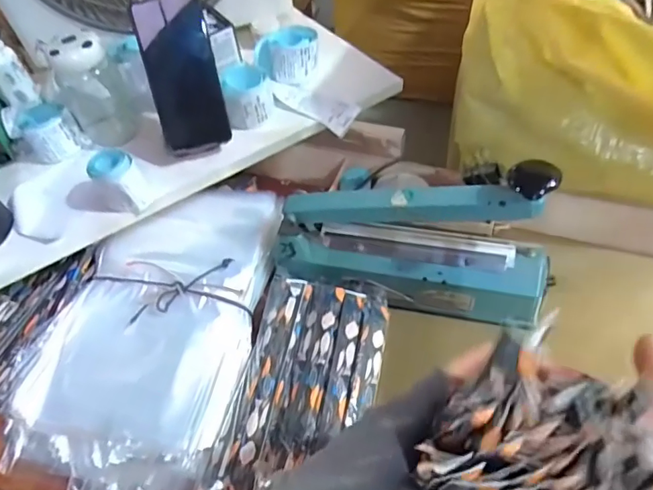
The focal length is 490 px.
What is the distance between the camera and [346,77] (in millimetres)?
688

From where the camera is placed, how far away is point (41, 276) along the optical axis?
60.2 cm

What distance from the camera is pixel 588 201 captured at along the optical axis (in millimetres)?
581

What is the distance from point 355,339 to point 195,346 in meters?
0.168

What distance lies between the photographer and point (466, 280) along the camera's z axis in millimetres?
528

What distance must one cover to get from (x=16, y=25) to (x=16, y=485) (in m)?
0.575

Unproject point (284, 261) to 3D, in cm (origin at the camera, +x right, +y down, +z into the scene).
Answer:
(-5.2, 2.0, 60.2)

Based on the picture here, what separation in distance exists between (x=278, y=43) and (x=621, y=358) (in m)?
0.617

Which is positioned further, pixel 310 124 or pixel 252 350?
pixel 310 124

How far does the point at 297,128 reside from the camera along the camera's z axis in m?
0.624

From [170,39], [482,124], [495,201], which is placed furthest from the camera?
[482,124]

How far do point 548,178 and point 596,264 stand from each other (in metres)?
0.254

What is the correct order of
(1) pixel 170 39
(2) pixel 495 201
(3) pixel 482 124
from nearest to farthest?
(2) pixel 495 201 < (1) pixel 170 39 < (3) pixel 482 124

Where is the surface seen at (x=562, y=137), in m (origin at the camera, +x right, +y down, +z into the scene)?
(0.254, -0.115, 0.526)

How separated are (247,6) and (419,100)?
90.3cm

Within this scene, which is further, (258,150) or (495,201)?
(258,150)

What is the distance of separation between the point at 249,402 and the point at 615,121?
1.534 ft

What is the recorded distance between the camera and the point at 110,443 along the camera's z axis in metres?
0.474

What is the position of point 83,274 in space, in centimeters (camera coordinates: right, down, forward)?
(-29.1, 3.5, 58.7)

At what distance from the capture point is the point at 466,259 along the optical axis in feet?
1.717

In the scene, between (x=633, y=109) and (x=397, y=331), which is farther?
(x=397, y=331)

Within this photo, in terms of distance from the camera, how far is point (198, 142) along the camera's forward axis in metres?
0.594

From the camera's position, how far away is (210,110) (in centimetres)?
57.8
